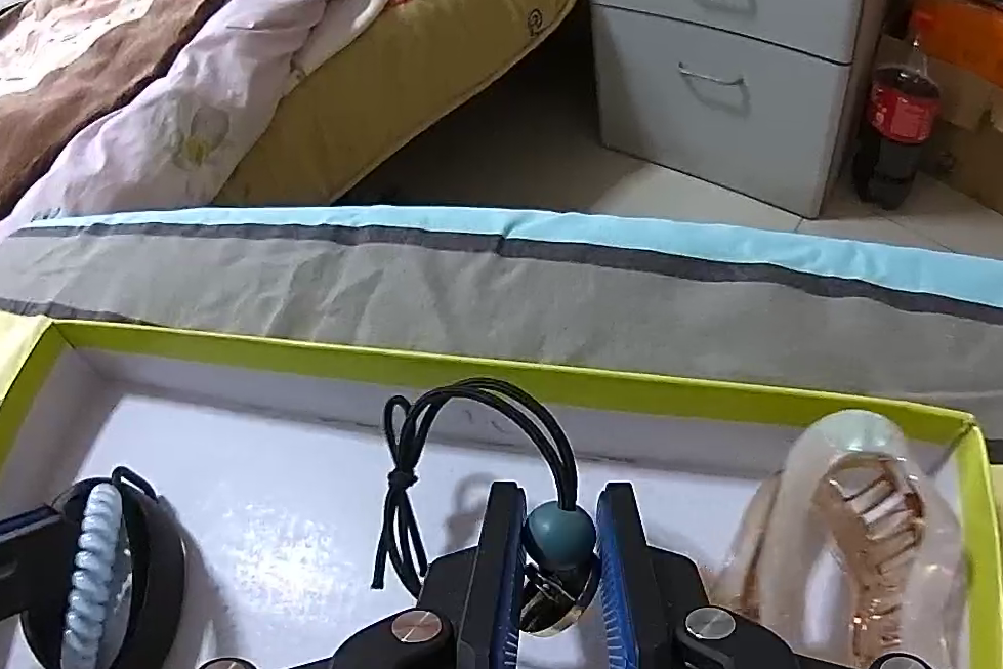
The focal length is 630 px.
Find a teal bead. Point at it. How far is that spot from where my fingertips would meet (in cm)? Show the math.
Where the fingertips would meet: at (560, 520), depth ≈ 12.9 cm
Teal bead: at (561, 538), depth ≈ 11.2 cm
Ahead = object depth - fingertip depth = 11.2 - 12.9 = -1.7 cm
Right of the fingertips ≈ 0.0 cm
Down from the fingertips ≈ -0.1 cm
Straight-line distance = sqrt(ahead^2 + right^2 + down^2) = sqrt((-1.7)^2 + 0.0^2 + (-0.1)^2) = 1.7 cm
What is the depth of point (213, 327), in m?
0.201
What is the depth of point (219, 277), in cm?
21.5
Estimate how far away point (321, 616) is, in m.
0.138
